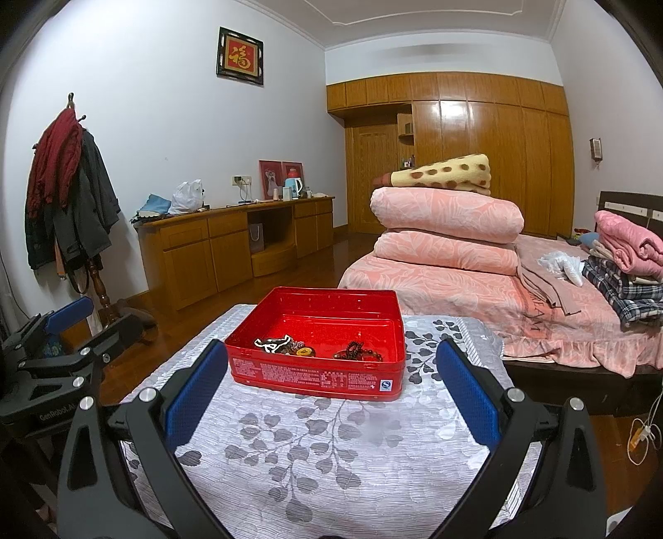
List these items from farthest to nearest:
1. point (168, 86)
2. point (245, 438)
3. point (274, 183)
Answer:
point (274, 183) → point (168, 86) → point (245, 438)

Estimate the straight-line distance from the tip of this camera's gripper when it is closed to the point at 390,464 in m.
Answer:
0.194

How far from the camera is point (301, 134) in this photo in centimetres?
300.1

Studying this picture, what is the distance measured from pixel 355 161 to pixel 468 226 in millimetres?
3508

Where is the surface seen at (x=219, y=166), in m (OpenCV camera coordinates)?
(-1.058, -0.992, 2.080)

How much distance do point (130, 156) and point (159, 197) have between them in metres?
0.434

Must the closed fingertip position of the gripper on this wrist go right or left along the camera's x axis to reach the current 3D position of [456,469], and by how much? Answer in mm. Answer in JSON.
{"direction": "right", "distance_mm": 130}

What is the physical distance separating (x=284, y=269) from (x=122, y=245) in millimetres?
1463

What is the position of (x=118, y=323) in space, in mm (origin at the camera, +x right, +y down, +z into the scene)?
(-127, 31, 110)

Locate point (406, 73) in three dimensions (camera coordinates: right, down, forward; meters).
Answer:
(1.040, -2.788, 2.651)

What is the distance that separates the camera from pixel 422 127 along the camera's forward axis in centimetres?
284.3

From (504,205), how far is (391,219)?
0.489 m

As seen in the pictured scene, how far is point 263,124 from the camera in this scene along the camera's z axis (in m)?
2.427

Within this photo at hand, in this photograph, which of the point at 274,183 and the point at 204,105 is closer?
the point at 204,105

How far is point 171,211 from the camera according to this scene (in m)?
1.518

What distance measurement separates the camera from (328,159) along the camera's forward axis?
143.34 inches

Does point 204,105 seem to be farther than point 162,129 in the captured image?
Yes

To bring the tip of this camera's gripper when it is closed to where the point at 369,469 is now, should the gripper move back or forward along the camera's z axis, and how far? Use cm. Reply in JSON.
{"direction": "forward", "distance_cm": 7.5}

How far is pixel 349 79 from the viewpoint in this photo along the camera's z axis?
10.087 feet

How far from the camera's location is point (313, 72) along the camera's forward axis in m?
2.919

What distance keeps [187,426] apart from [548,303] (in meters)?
0.961

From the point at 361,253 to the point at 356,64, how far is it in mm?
2979

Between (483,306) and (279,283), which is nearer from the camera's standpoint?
(483,306)

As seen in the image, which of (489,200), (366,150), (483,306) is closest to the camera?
(483,306)

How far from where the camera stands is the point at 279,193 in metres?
2.420

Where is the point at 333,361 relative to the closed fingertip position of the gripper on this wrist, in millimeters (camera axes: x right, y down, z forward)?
(0, 71, 164)

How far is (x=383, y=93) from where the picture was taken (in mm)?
2928
